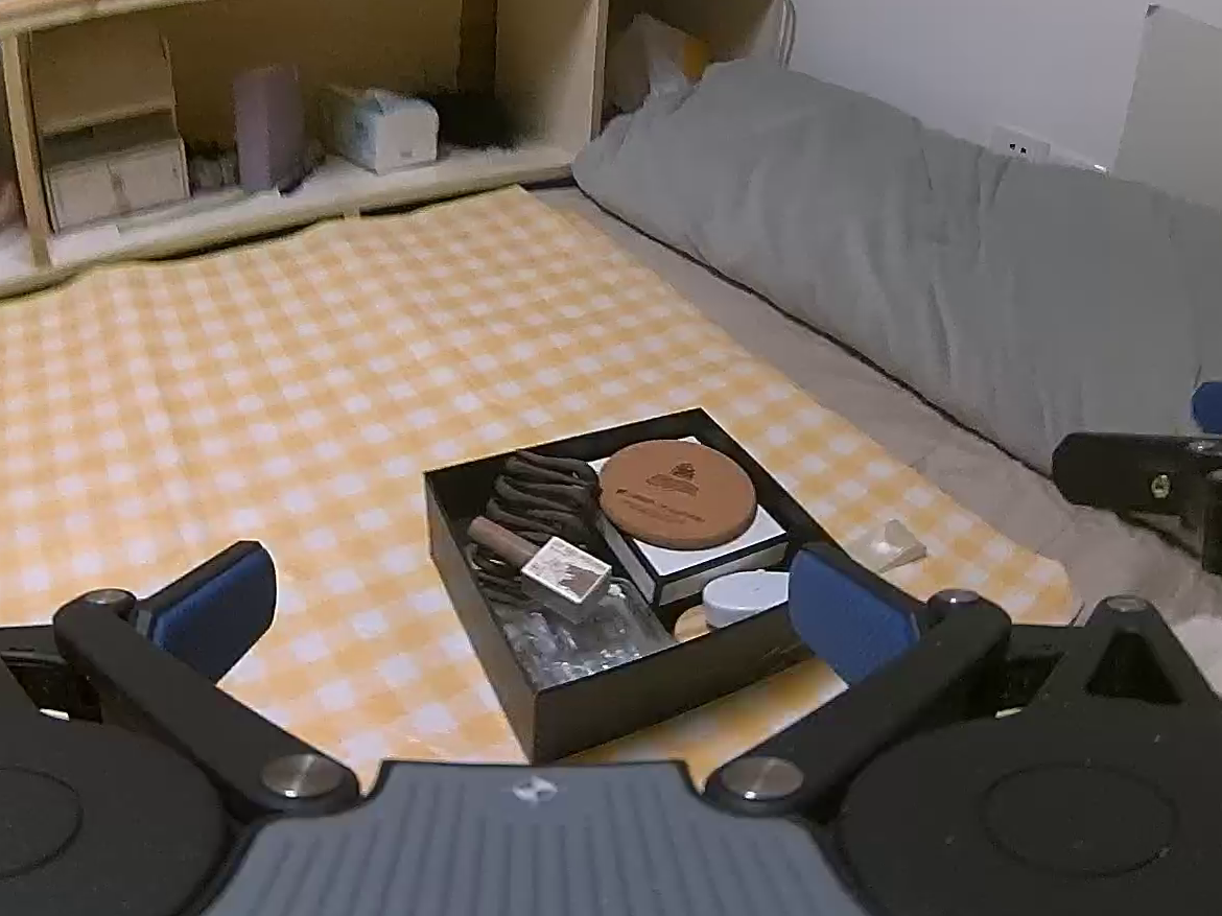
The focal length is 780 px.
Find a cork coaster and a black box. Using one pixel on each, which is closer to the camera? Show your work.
Cork coaster: at (670, 493), depth ≈ 45.2 cm
Black box: at (577, 715), depth ≈ 34.2 cm
Comparison: 34.2 < 45.2
Closer to the camera: black box
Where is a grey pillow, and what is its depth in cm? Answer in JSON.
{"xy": [1041, 300], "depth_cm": 60.0}
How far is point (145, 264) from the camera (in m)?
0.734
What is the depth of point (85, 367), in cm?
58.7
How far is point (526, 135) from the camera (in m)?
1.090
